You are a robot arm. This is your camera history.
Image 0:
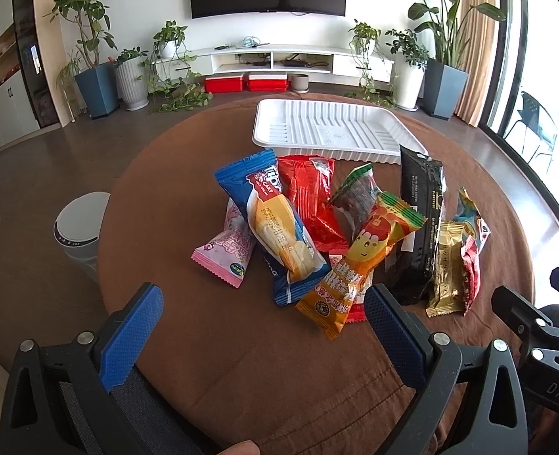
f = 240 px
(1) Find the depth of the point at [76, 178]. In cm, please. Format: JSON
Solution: {"answer_cm": 123.6}
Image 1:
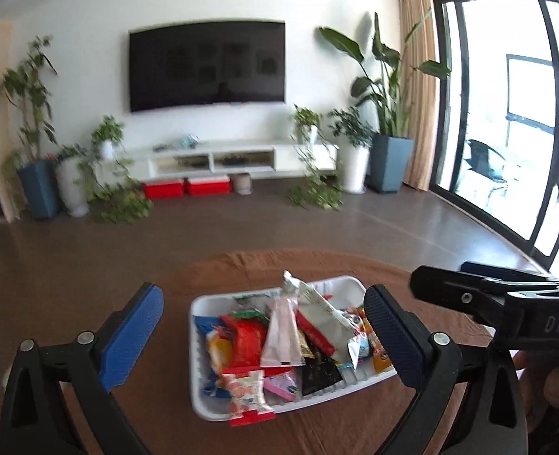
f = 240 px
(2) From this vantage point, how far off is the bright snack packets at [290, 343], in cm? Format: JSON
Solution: {"answer_cm": 29.7}
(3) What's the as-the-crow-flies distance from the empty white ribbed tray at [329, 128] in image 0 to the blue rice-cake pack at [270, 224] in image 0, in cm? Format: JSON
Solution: {"answer_cm": 31.7}
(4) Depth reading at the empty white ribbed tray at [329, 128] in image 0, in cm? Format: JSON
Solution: {"answer_cm": 46.8}
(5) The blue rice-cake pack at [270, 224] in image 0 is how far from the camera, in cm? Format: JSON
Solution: {"answer_cm": 24.8}
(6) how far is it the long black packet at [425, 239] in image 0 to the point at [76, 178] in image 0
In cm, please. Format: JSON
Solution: {"answer_cm": 188.0}
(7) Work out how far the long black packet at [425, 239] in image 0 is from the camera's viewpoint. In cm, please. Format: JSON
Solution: {"answer_cm": 21.6}
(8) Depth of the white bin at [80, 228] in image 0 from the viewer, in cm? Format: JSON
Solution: {"answer_cm": 58.1}
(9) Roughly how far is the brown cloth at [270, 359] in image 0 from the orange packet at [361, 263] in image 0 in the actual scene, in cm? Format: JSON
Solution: {"answer_cm": 11.5}
